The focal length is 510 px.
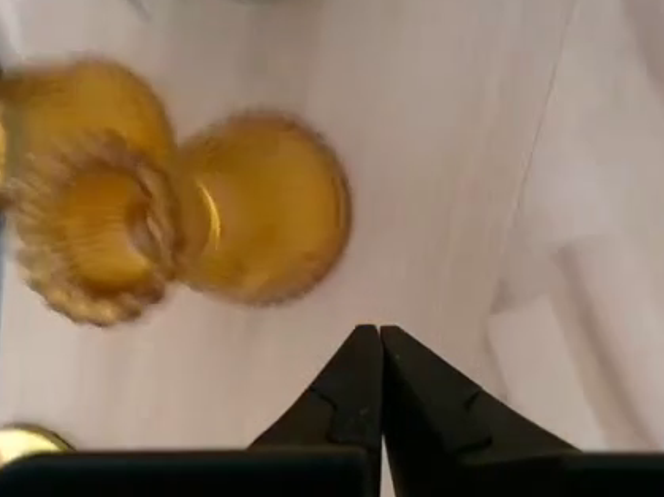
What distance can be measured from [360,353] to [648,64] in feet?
0.919

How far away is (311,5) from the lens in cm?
17.2

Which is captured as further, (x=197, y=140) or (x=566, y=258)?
(x=566, y=258)

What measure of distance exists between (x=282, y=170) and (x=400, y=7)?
2.54 inches

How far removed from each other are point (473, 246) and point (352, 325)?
0.050m

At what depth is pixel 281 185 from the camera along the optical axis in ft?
0.530

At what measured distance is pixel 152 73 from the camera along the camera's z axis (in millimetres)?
187

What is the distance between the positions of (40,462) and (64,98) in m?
0.151

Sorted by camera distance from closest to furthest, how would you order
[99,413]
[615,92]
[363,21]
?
[363,21]
[99,413]
[615,92]

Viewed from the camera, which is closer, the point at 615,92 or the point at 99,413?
the point at 99,413

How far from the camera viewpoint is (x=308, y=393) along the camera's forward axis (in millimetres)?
74

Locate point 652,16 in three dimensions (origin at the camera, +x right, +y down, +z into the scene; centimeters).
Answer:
(17.2, -12.5, 27.6)

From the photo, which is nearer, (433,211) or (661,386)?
(433,211)

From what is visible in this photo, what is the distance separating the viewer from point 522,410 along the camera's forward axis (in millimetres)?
316

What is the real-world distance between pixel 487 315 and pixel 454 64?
82 mm

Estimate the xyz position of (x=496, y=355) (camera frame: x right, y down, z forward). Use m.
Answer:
(0.102, 0.066, 0.316)

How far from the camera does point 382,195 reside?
0.174 metres

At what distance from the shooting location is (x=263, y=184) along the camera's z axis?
0.519 ft

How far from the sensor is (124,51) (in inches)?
7.44

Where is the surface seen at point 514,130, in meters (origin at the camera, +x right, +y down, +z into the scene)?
(0.057, -0.037, 0.162)

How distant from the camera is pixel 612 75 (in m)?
0.284

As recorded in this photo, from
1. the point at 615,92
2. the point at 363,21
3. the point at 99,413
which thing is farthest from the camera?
the point at 615,92

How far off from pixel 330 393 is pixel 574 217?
0.267 m
